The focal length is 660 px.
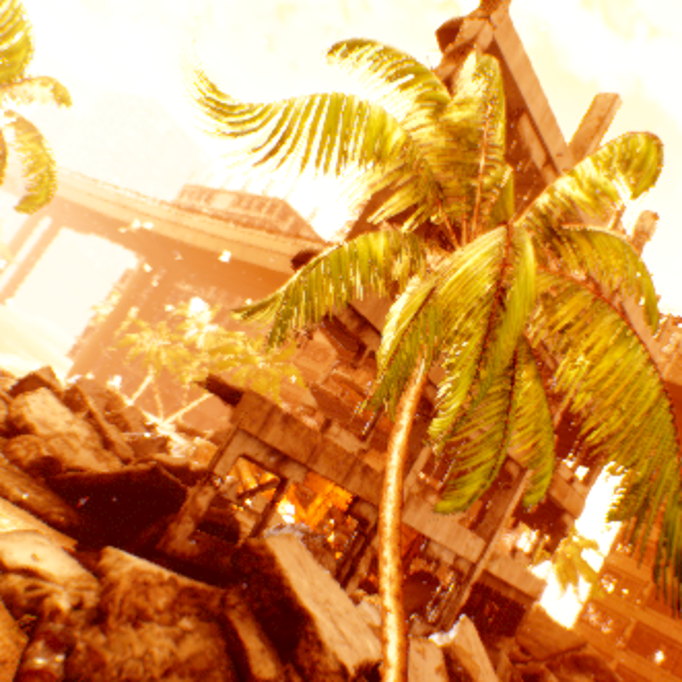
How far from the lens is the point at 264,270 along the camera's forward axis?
188 feet

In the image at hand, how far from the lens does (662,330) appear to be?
23.4m

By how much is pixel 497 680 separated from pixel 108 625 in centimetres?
1083

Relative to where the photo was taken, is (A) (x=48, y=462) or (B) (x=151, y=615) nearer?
(B) (x=151, y=615)

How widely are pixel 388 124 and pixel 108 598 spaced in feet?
24.1

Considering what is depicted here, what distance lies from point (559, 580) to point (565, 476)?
21.1 m

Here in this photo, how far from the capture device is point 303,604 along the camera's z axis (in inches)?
399

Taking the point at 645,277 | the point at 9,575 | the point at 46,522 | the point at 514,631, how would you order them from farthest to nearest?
the point at 514,631, the point at 46,522, the point at 9,575, the point at 645,277

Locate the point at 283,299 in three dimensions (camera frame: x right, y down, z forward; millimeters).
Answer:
(-685, -500, 8214)

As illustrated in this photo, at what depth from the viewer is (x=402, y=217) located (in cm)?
1586

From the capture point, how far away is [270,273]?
5675 centimetres

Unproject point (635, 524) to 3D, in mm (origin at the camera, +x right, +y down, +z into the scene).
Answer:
(2864, 1778, 6159)

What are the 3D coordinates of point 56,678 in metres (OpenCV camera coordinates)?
(-3.28, 3.94, 7.80)

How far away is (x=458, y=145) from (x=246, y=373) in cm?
4545

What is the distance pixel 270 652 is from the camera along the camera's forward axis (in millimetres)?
9779

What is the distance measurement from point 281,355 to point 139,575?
4382cm

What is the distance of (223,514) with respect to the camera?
12.9 meters

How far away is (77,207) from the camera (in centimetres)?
7974

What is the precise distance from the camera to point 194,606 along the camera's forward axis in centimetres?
1032

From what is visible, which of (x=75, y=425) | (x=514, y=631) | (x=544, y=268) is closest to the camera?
(x=544, y=268)

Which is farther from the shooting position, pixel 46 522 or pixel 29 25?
pixel 29 25

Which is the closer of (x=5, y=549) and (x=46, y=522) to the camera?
(x=5, y=549)

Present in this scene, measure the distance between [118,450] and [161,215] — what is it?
55.2m
